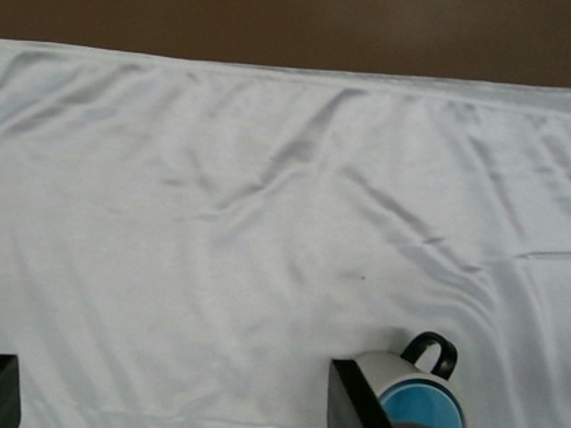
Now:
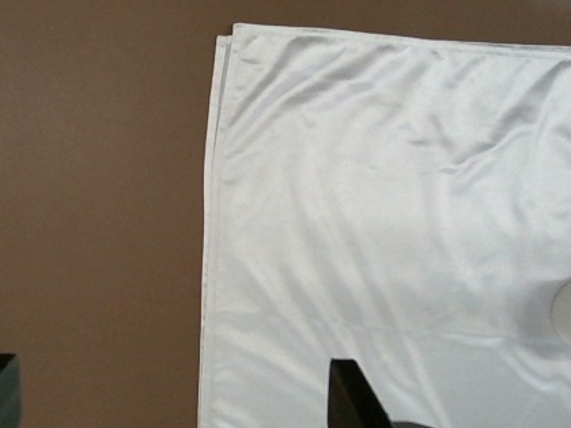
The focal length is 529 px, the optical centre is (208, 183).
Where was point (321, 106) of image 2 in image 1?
[51, 136]
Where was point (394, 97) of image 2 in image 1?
[142, 126]
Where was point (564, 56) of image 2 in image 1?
[348, 84]
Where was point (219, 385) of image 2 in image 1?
out of view
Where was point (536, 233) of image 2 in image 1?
[317, 295]
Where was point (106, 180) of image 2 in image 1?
out of view
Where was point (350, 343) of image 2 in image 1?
out of view
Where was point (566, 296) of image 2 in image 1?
hidden
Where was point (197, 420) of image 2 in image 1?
out of view
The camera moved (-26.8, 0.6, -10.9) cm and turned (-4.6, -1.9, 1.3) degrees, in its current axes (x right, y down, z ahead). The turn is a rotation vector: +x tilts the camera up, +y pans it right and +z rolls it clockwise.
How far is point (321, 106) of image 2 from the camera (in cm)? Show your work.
Same point in image 1: (51, 136)
Lens distortion: small
With the camera's turn undone = (51, 136) rotated by (4.6, 1.9, -1.3) degrees = (67, 97)
Shift in x = 67 - 321 = -254 px
Pixels from centre = 67 - 208 = -141 px
Depth = (focal length * move right - pixels from centre * move ahead) / shift = (529 * (-26.8) - (-141) * (-10.9)) / (-254) = (-14177.2 - 1536.9) / (-254) = -15714.1 / (-254) = 61.9 cm
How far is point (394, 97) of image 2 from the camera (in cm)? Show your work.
Same point in image 1: (142, 126)
Lens distortion: small
With the camera's turn undone = (142, 126) rotated by (4.6, 1.9, -1.3) degrees = (157, 84)
Shift in x = 157 - 394 = -237 px
Pixels from centre = 157 - 208 = -51 px
Depth = (focal length * move right - pixels from centre * move ahead) / shift = (529 * (-26.8) - (-51) * (-10.9)) / (-237) = (-14177.2 - 555.9) / (-237) = -14733.1 / (-237) = 62.2 cm
